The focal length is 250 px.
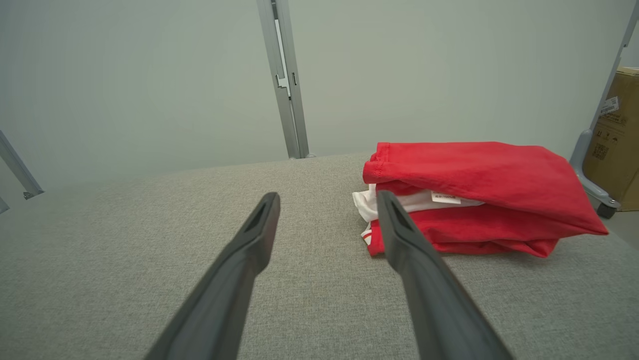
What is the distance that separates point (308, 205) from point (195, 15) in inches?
19.69

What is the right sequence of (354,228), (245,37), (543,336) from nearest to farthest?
1. (543,336)
2. (354,228)
3. (245,37)

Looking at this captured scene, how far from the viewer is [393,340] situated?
0.188 metres

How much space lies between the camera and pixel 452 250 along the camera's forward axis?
0.793ft

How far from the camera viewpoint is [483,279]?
22.1 cm

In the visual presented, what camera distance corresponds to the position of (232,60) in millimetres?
569

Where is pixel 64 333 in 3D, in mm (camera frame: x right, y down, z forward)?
(-234, 143, 209)

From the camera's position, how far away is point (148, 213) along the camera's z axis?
1.181 ft

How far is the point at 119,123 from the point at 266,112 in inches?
15.54

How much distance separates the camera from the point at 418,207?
0.242m

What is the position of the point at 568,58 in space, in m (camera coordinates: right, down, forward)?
(0.650, -0.310, 0.597)

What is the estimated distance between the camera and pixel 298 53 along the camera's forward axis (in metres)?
0.574

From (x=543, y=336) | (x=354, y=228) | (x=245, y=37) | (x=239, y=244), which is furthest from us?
(x=245, y=37)

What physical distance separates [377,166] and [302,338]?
0.537ft

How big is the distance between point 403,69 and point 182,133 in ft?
1.968

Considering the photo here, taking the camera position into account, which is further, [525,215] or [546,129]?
[546,129]

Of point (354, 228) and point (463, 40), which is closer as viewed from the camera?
point (354, 228)

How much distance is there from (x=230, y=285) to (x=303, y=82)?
0.604m

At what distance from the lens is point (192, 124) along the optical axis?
0.643 metres

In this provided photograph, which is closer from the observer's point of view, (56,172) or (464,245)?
(464,245)

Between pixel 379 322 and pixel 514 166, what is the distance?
189 mm

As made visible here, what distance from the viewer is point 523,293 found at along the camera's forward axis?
0.208m

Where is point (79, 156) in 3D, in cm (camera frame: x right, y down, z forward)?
(-68.5, -6.3, 67.5)
